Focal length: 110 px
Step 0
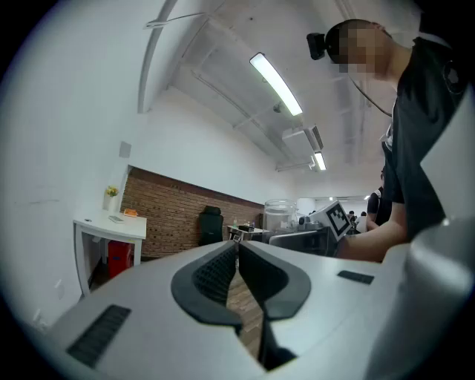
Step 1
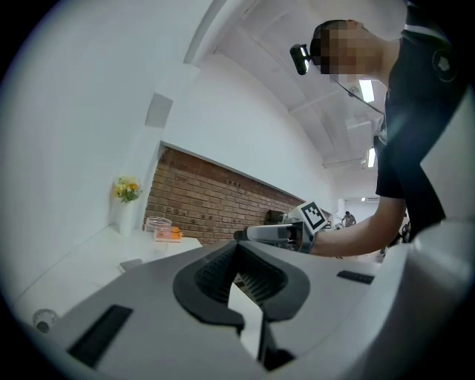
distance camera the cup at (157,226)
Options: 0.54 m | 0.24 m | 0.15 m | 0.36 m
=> 0.24 m
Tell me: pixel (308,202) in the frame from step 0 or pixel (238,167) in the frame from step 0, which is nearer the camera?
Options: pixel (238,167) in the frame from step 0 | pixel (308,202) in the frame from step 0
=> pixel (238,167) in the frame from step 0
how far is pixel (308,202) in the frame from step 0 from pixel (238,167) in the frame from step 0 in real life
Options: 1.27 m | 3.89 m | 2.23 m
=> 3.89 m
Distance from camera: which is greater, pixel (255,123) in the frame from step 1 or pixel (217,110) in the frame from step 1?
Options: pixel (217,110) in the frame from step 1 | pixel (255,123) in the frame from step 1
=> pixel (255,123) in the frame from step 1
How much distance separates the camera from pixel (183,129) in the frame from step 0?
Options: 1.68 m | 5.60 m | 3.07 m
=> 1.68 m
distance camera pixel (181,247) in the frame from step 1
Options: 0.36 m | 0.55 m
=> 0.55 m
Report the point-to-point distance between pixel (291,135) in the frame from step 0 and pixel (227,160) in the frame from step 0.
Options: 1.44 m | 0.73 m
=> 1.44 m
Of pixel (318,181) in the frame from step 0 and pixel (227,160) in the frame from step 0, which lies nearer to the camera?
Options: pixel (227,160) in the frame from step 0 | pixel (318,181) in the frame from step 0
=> pixel (227,160) in the frame from step 0
